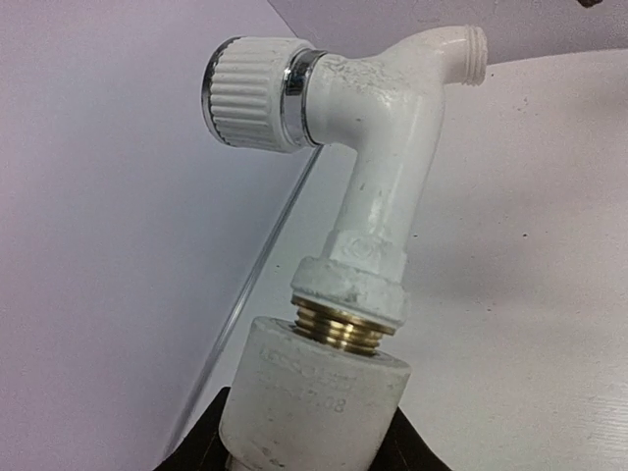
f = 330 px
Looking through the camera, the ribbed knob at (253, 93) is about 9 centimeters away.
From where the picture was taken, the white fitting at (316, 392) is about 6 centimeters away.
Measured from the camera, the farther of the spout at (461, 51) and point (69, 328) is point (69, 328).
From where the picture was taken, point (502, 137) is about 42 centimeters away.
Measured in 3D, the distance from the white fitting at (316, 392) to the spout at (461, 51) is 9 centimeters.
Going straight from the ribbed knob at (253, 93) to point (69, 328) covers 48 centimeters.
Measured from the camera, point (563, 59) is 41 centimeters away.
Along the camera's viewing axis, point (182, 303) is 53 centimeters out.
